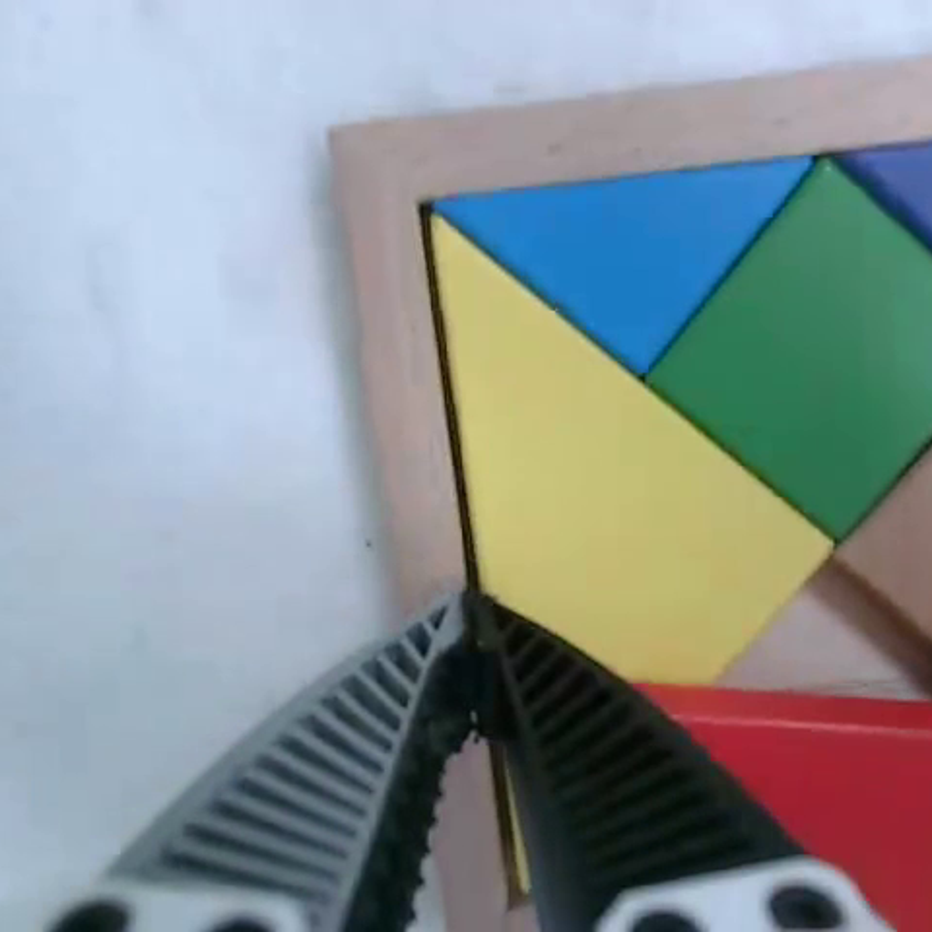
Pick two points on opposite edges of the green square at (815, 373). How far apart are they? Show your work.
Actual size ≈ 3.3 cm
Endpoints: (743, 461), (921, 247)
Size in the image = sqrt((921 - 743)^2 + (461 - 247)^2) = 278 px
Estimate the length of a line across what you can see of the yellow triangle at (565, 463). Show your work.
Actual size ≈ 3.3 cm
Endpoints: (477, 570), (636, 379)
Size in the image = sqrt((636 - 477)^2 + (570 - 379)^2) = 249 px
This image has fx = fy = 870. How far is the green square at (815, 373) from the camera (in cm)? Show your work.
Depth = focal length * actual size / size in the image = 870 * 3.3 / 278 = 10.3 cm
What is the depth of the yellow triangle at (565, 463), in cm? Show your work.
Depth = focal length * actual size / size in the image = 870 * 3.3 / 249 = 11.5 cm
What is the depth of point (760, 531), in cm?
11.6
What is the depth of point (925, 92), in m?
0.10
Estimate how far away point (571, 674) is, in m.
0.10
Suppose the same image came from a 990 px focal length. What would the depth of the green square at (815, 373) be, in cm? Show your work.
Depth = focal length * actual size / size in the image = 990 * 3.3 / 278 = 11.8 cm
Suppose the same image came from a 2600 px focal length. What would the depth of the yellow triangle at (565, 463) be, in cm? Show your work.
Depth = focal length * actual size / size in the image = 2600 * 3.3 / 249 = 34.5 cm
